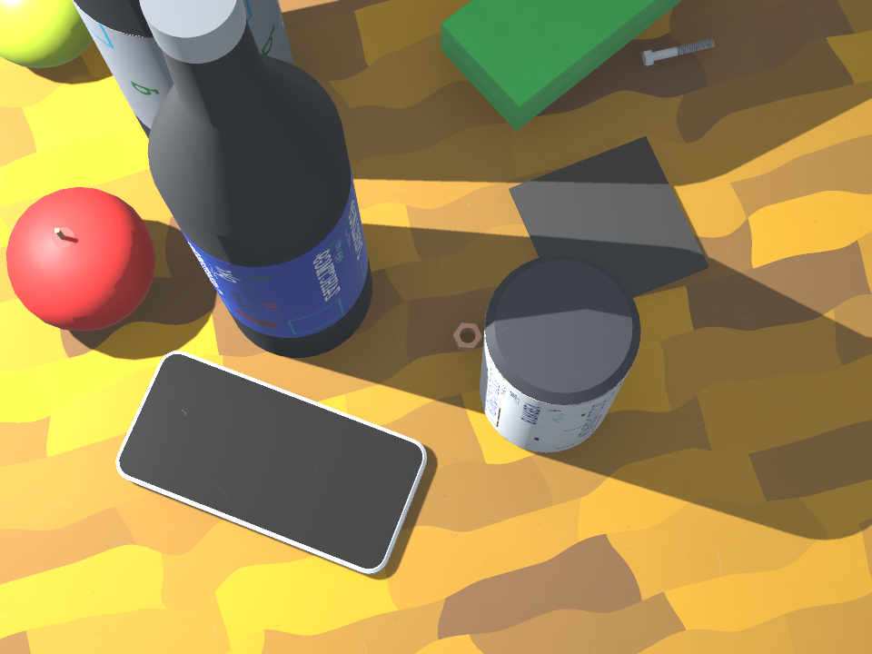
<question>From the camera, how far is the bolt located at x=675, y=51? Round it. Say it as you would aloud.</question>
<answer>Seventy-two centimetres.</answer>
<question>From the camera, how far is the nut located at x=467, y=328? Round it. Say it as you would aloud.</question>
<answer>Sixty-eight centimetres.</answer>
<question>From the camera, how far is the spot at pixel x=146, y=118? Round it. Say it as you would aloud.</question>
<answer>Sixty-six centimetres.</answer>
